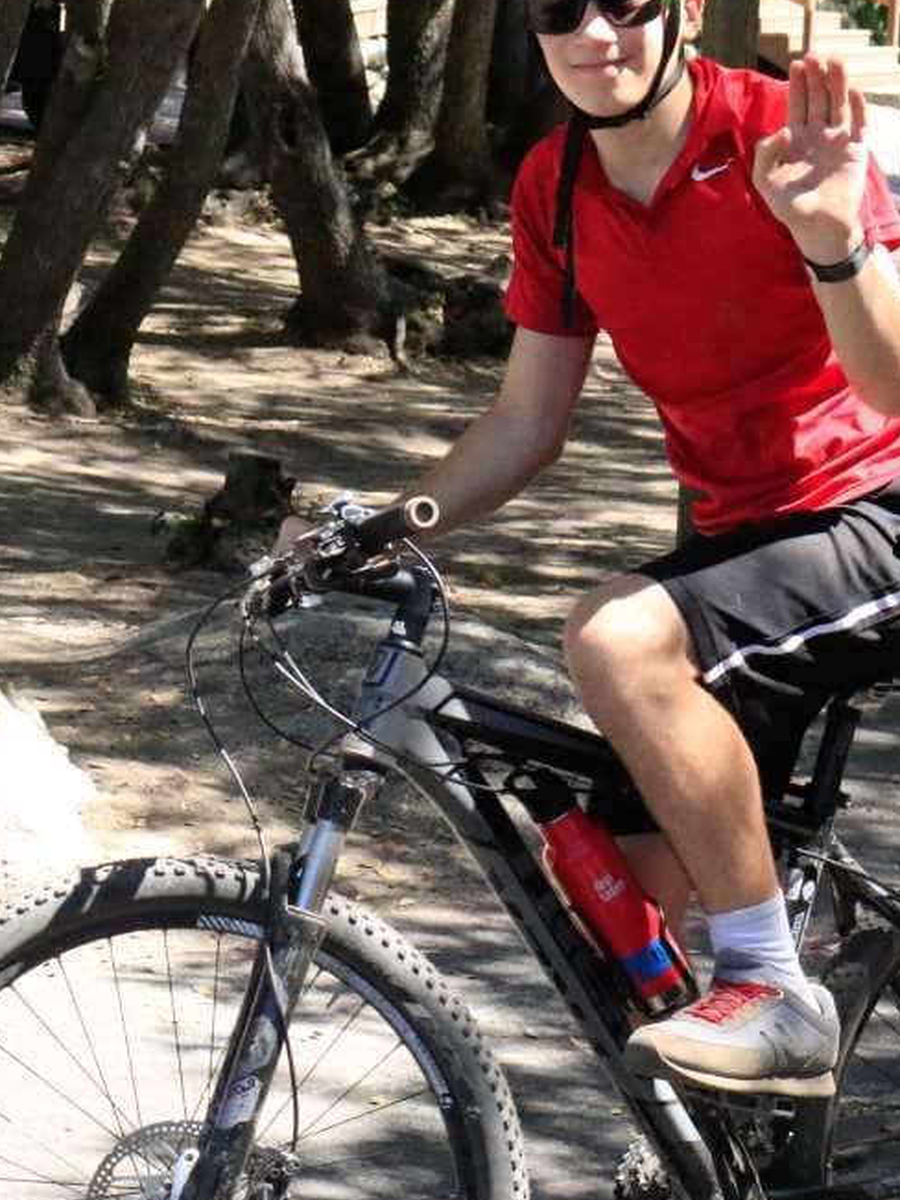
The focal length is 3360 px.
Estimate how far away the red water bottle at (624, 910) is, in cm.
410.5
